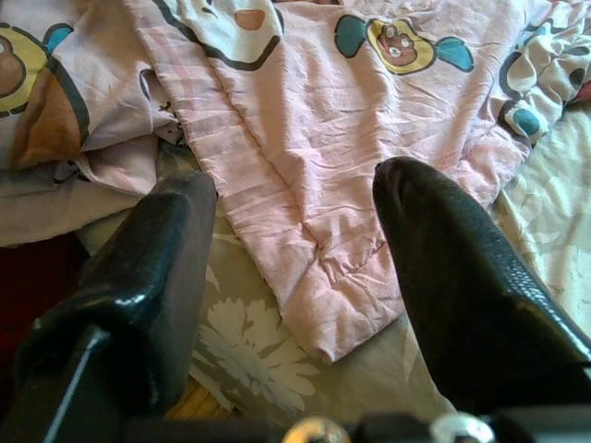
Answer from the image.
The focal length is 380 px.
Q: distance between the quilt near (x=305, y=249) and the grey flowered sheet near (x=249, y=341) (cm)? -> 8.4 cm
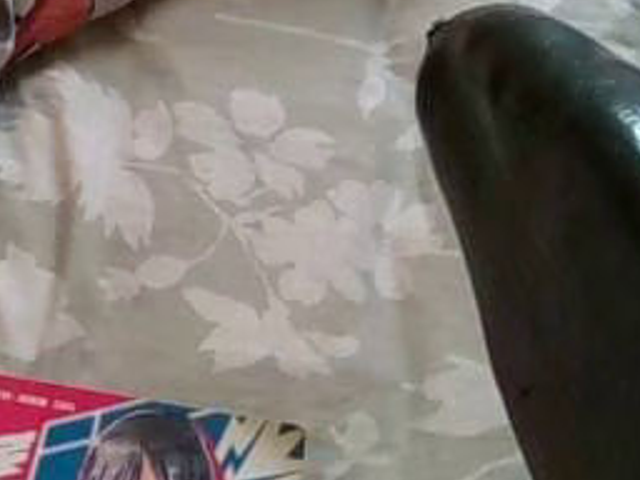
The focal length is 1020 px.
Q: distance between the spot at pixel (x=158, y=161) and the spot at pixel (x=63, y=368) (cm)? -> 11.3 cm
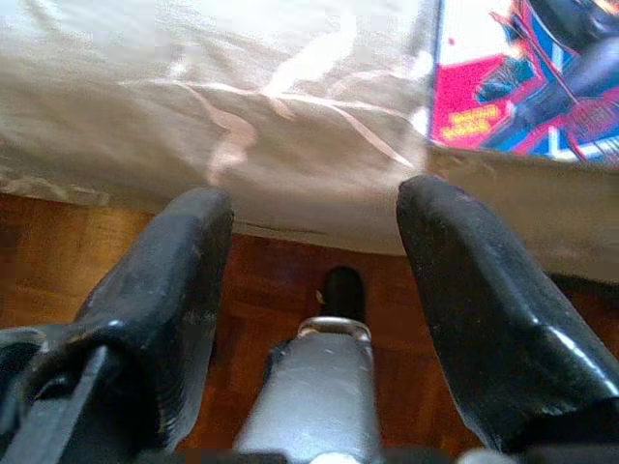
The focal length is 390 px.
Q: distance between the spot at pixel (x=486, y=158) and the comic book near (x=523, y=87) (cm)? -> 4.7 cm
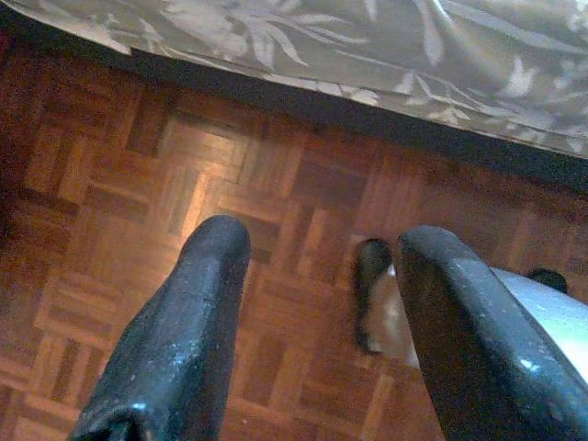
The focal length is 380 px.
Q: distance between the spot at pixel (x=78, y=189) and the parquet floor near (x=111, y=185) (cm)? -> 6.3 cm
